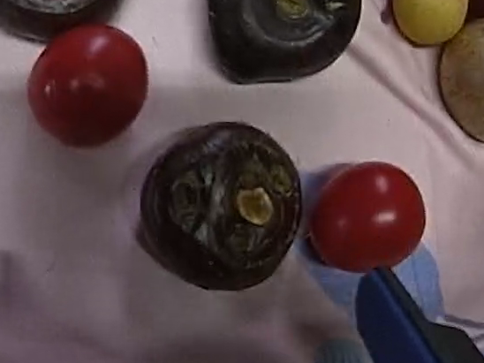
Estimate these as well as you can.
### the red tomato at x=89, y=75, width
2.9 centimeters.

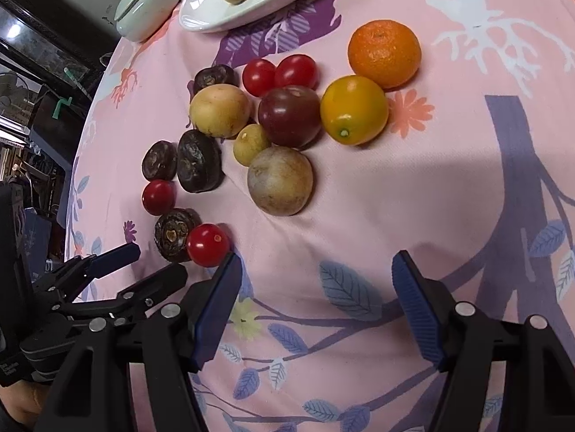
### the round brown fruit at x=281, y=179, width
3.8 centimeters.

